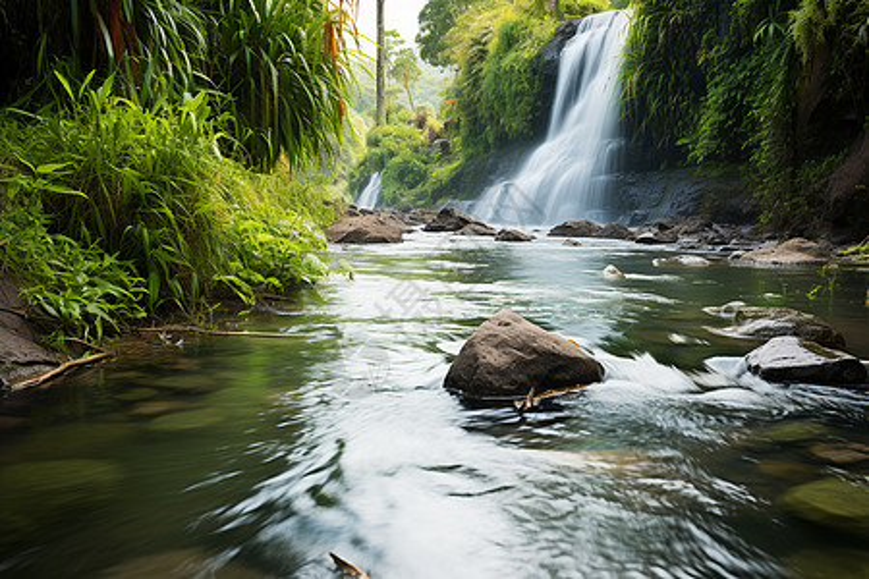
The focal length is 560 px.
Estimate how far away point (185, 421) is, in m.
1.648
